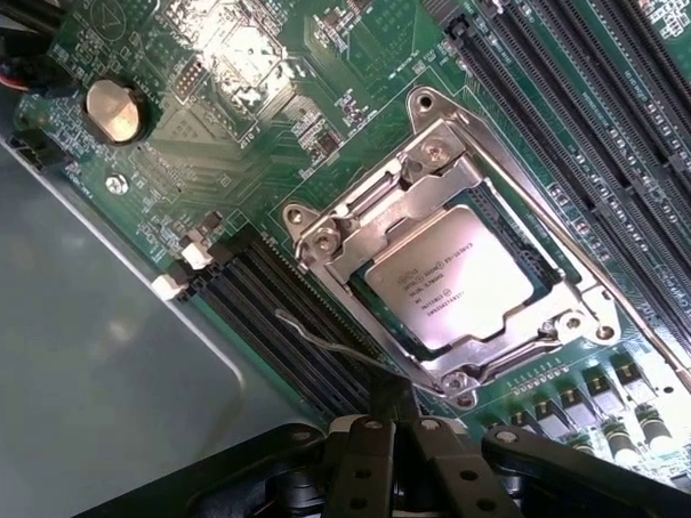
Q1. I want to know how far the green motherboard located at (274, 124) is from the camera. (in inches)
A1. 5.6in

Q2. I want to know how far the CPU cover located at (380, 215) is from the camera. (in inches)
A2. 5.5in

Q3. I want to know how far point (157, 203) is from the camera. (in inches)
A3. 6.6in

